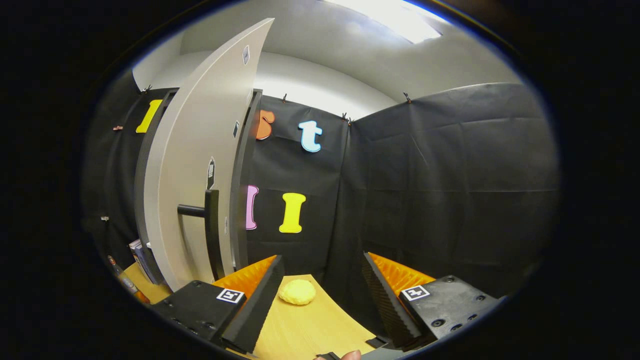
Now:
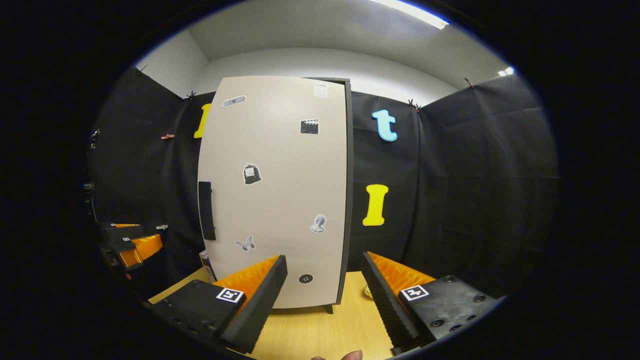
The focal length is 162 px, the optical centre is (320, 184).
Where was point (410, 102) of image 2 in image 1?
[343, 115]
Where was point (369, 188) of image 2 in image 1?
[285, 196]
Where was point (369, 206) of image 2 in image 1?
[285, 213]
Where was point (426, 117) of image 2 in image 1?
[356, 131]
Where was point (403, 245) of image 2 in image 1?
[326, 252]
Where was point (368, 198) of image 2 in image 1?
[284, 206]
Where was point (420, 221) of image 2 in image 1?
[340, 234]
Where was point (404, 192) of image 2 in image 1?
[323, 202]
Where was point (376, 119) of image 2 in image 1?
[301, 130]
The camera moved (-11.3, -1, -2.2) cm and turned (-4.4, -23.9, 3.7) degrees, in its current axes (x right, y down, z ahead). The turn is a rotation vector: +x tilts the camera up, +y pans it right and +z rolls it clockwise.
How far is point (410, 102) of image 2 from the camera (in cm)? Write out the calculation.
Match in image 1: (343, 115)
Lens distortion: too large to triangulate
Depth by eye ≈ 102.0 cm
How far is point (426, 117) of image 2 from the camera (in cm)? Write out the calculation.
Match in image 1: (356, 131)
Lens distortion: too large to triangulate
Depth by eye ≈ 90.3 cm
